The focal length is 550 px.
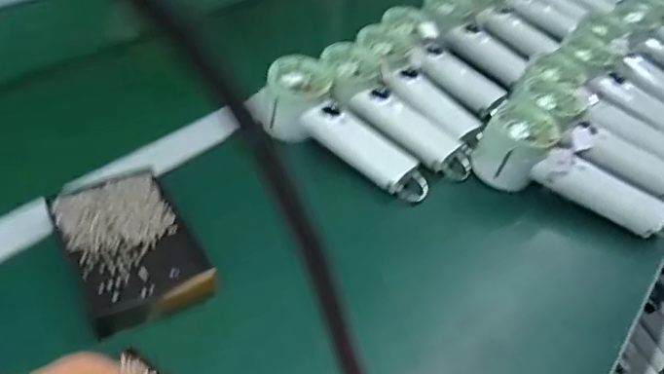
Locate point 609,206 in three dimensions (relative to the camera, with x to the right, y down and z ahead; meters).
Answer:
(0.255, 0.018, 0.509)

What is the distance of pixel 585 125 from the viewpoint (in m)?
0.566

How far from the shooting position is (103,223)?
1.432ft

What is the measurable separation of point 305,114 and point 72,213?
232mm

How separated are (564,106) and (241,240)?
0.366 metres

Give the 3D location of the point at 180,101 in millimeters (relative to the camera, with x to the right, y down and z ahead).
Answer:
(-240, -135, 881)

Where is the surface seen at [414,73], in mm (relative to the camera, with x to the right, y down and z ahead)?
(91, -126, 615)

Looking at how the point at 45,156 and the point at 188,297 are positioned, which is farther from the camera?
the point at 45,156

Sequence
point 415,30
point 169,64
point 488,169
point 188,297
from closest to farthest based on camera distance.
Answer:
1. point 188,297
2. point 488,169
3. point 415,30
4. point 169,64

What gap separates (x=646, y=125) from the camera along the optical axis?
2.009 feet

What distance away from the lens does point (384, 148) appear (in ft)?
1.732

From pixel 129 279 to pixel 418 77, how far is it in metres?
0.375

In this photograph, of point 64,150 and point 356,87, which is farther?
point 64,150

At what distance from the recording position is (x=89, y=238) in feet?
1.394

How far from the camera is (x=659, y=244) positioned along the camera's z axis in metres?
0.499

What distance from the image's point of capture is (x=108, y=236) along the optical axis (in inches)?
16.88

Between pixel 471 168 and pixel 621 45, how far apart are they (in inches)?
11.93

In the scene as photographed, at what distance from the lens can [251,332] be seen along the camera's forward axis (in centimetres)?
57.8

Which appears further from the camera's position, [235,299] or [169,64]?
[169,64]

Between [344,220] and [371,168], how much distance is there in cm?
9.0

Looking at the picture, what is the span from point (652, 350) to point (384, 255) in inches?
27.65

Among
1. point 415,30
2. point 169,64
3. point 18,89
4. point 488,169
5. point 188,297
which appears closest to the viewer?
point 188,297

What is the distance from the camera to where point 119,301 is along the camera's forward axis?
39.0cm
